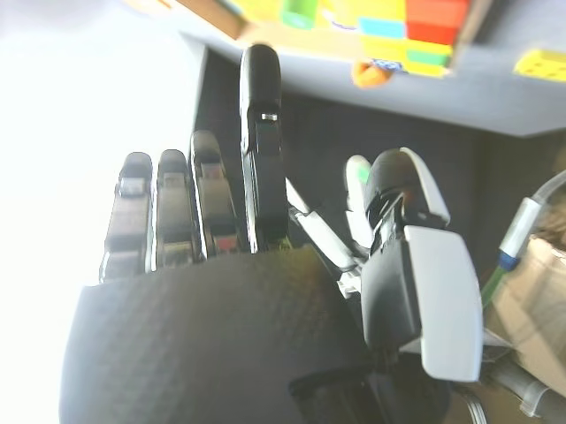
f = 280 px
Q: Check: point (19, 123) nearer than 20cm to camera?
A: No
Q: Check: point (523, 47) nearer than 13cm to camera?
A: No
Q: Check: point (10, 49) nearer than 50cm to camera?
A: Yes
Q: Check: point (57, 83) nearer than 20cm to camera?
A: No
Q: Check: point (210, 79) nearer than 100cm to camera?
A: Yes
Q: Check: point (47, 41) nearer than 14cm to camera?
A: No
